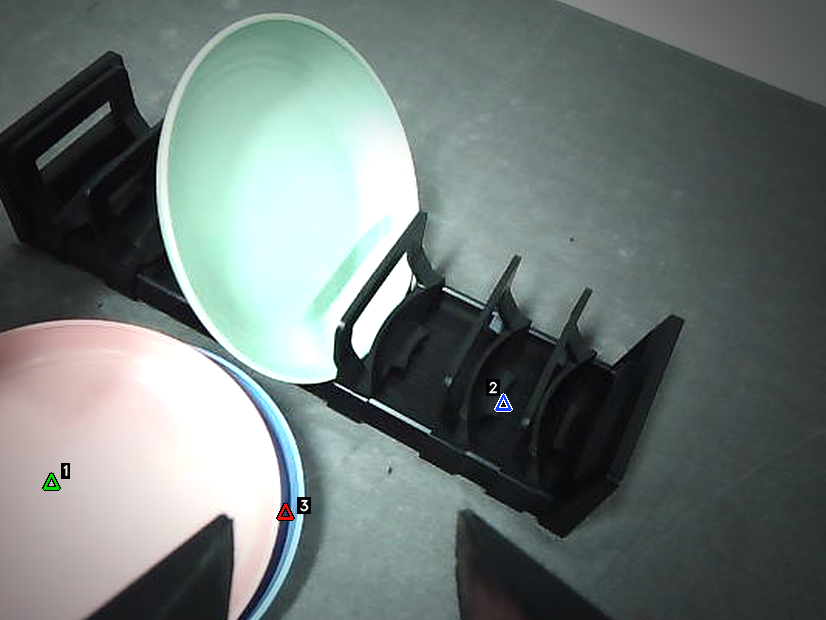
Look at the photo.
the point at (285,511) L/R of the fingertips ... left
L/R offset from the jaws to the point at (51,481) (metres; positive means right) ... -0.160
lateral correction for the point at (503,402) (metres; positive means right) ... +0.099
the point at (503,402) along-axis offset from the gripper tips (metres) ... 0.291
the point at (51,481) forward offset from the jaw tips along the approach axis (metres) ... 0.231
